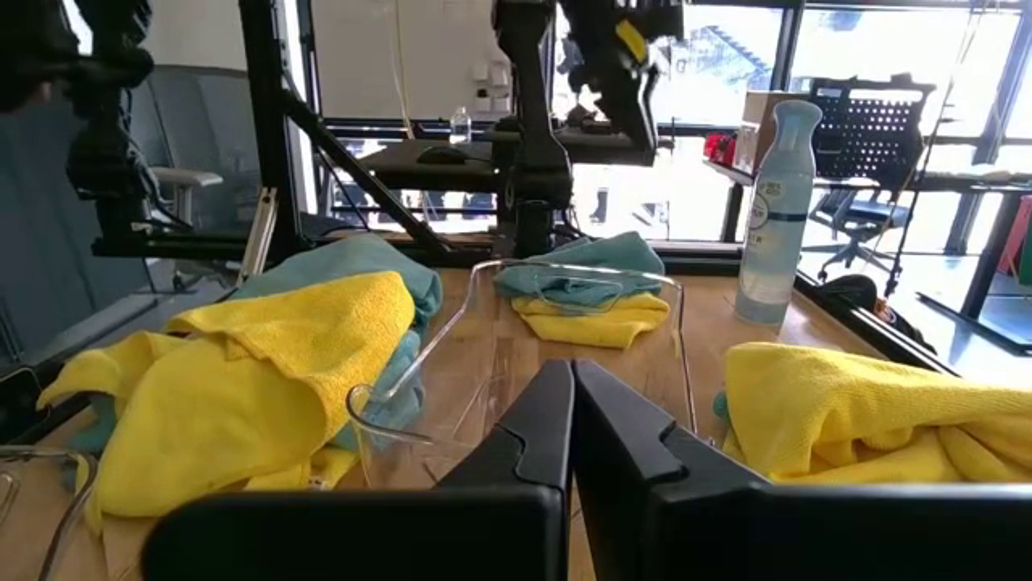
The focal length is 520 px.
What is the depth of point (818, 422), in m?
0.299
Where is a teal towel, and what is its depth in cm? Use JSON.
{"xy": [621, 252], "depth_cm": 62.4}
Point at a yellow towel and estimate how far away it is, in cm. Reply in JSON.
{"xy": [228, 394], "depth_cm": 33.4}
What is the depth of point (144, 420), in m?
0.322
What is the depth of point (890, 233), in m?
3.413
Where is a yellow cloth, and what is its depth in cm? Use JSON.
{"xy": [610, 328], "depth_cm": 53.7}
